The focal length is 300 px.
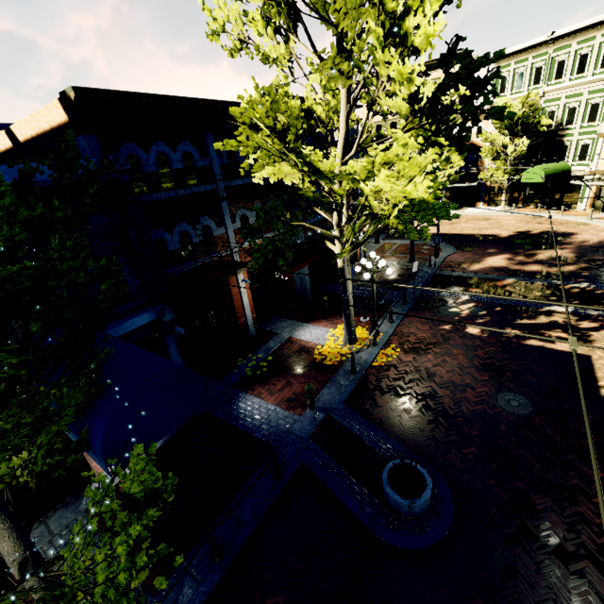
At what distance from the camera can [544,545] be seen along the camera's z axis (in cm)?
587

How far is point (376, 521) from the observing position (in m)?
6.45

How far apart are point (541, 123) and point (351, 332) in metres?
28.5

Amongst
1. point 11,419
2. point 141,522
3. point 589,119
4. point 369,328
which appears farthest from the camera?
point 589,119

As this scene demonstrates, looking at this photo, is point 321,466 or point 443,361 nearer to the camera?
point 321,466

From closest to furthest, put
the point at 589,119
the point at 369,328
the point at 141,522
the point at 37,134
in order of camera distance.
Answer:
1. the point at 141,522
2. the point at 37,134
3. the point at 369,328
4. the point at 589,119

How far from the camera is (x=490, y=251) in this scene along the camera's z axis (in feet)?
69.4

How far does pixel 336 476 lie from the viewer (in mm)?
7484

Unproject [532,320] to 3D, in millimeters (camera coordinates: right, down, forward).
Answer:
(9813, 783, 12844)

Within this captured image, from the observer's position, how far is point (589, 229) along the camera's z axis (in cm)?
2292

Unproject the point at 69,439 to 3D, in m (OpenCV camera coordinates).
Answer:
(-5.88, 3.47, 7.63)

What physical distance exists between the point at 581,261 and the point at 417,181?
1718 cm

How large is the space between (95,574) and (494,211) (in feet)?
124

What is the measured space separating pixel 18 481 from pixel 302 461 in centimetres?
662

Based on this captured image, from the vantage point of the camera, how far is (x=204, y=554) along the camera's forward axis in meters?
6.29

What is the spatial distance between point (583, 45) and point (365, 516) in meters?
37.9

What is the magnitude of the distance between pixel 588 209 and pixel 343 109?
31.0m

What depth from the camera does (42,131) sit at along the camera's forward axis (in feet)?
29.8

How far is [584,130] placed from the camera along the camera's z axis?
26.0 meters

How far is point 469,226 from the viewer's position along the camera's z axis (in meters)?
27.7

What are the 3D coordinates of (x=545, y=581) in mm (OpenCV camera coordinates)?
(4338, 4995, 5391)

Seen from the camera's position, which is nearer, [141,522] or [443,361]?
[141,522]
